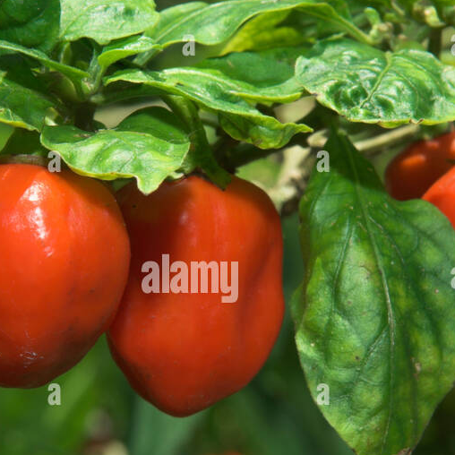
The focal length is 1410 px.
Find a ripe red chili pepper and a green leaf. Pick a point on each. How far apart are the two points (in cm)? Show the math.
Ripe red chili pepper: at (206, 320), depth ~ 26.4 cm
Green leaf: at (379, 308), depth ~ 25.4 cm
Offset in the image plane ~ 3.1 cm
Depth offset = 26.4 - 25.4 = 1.0 cm
Distance = sqrt(offset in the image plane**2 + depth offset**2) = sqrt(3.1**2 + 1.0**2) = 3.3 cm
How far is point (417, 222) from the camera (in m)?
0.26
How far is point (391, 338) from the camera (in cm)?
25.3
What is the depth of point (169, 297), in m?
0.26
